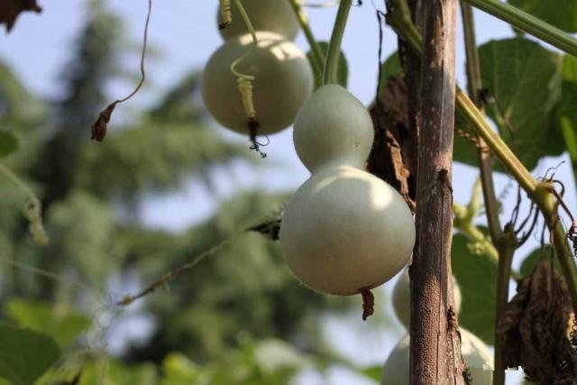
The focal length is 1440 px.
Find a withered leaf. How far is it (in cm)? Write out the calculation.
Pixel: (393, 140)
Edges: (389, 77), (412, 209)
Apparent size = sqrt((412 - 389)^2 + (209 - 77)^2) = 134 px
Real size: about 10.6 cm
Depth = focal length * real size / apparent size = 1440 * 10.6 / 134 = 113.9 cm
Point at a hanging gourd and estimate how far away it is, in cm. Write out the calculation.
Pixel: (343, 203)
Edges: (326, 86), (353, 293)
Apparent size = sqrt((353 - 326)^2 + (293 - 86)^2) = 209 px
Real size: about 14.3 cm
Depth = focal length * real size / apparent size = 1440 * 14.3 / 209 = 98.5 cm
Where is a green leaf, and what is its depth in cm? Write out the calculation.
Pixel: (520, 98)
Edges: (518, 38), (526, 166)
Apparent size = sqrt((526 - 518)^2 + (166 - 38)^2) = 128 px
Real size: about 13.3 cm
Depth = focal length * real size / apparent size = 1440 * 13.3 / 128 = 149.6 cm
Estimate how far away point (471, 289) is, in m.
1.490
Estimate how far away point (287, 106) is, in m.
1.256
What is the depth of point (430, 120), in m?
1.042
